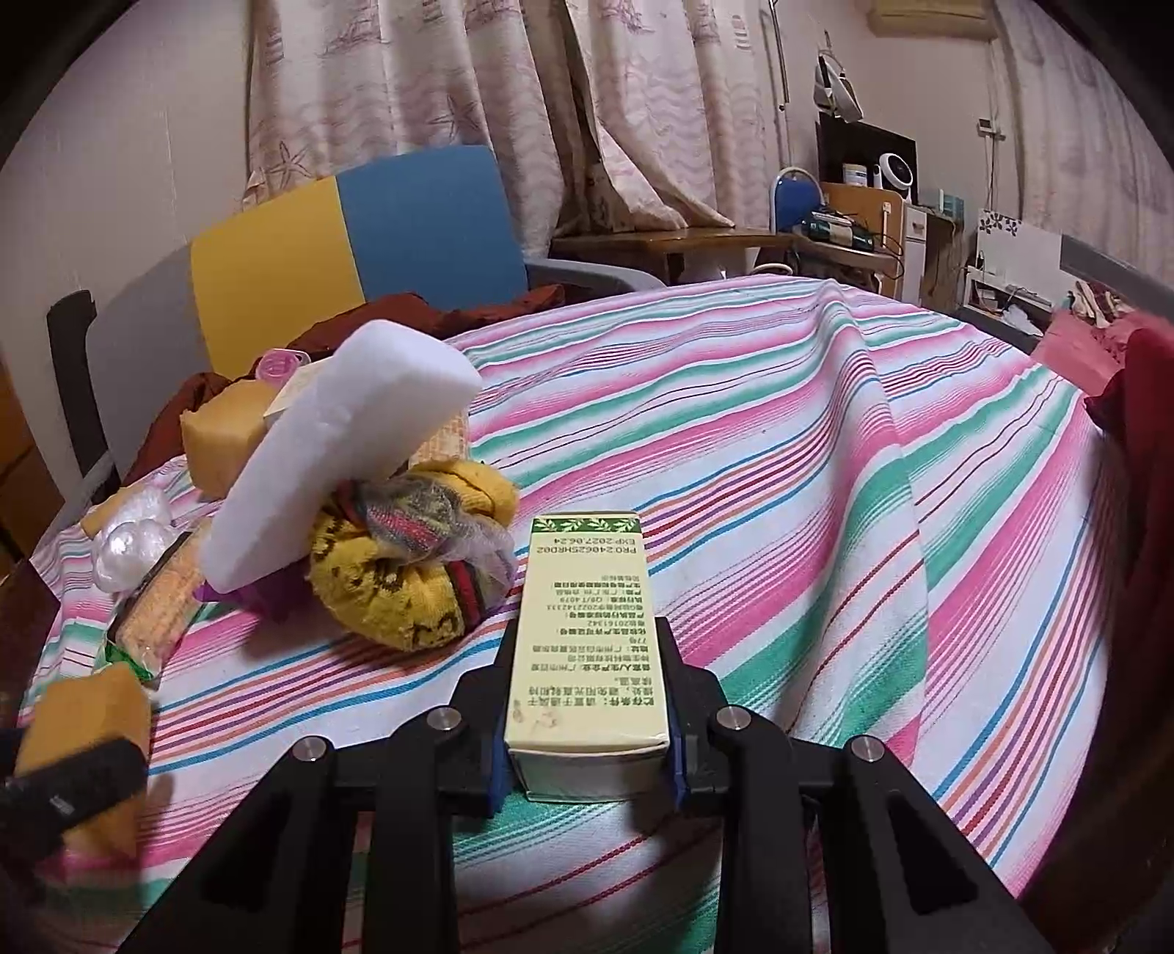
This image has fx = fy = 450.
Q: To pick up the pale green-printed carton, how wide is it across?
A: The pale green-printed carton: about 1.2 inches.
Q: Please determine how far apart the striped tablecloth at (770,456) and the pale green-printed carton at (582,624) are.
A: About 5.7 inches apart.
Q: i need the depth for the striped tablecloth
A: The striped tablecloth sits about 7.9 inches away.
